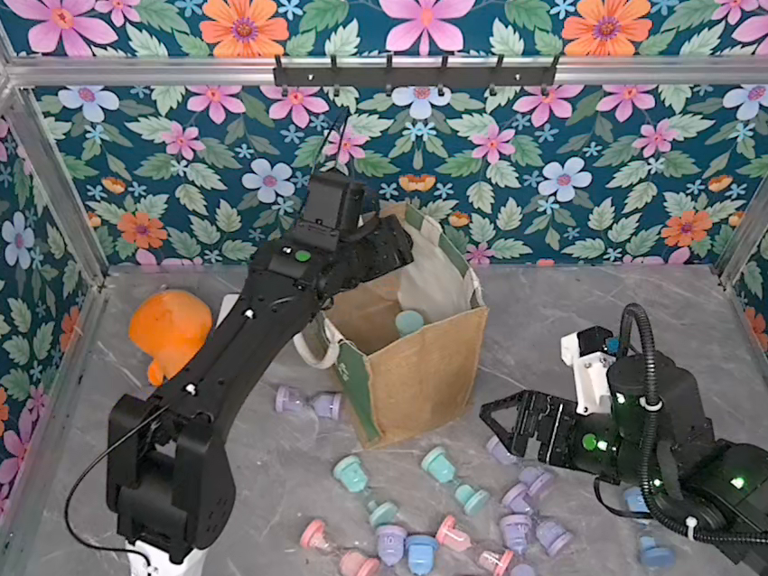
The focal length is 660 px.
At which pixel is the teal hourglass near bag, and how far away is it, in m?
(382, 514), 0.891 m
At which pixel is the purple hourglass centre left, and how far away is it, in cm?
(389, 539), 87.0 cm
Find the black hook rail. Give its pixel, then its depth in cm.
(445, 77), 93.4 cm
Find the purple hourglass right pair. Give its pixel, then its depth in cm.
(555, 539), 87.2 cm
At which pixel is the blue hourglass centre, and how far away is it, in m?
(420, 549), 0.877 m
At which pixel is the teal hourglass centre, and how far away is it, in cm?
(435, 460), 95.2 cm
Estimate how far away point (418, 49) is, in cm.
94.6
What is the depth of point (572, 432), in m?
0.645
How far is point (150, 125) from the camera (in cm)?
103.4
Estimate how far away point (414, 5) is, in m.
0.896
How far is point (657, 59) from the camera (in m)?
0.957
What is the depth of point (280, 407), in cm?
100.8
